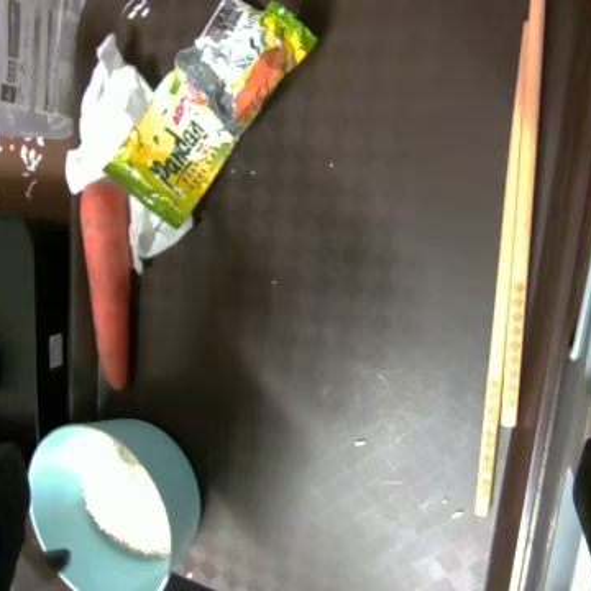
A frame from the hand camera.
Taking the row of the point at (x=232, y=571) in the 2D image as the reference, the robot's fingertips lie above it.
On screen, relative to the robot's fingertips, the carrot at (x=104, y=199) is higher.
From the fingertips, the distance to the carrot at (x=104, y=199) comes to 275mm.
